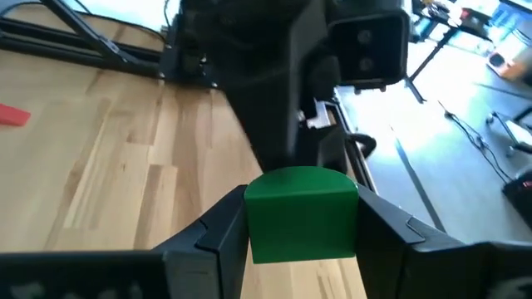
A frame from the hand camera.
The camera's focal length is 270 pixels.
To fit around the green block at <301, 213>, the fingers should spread 1.4 inches.
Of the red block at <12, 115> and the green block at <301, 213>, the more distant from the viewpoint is the red block.
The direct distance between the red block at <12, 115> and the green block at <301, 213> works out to 20.5 inches.
